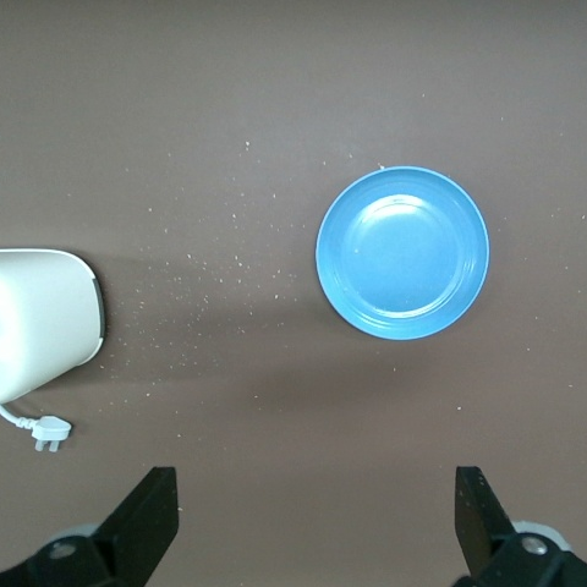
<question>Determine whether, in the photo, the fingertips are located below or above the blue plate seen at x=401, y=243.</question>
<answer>below</answer>
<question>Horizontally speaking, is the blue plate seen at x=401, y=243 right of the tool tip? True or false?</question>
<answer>true</answer>
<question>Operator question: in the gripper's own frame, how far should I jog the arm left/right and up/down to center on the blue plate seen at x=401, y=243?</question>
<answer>0.073 meters to the right, then 0.091 meters up</answer>
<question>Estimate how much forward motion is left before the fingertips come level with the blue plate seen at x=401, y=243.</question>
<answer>0.403 meters</answer>
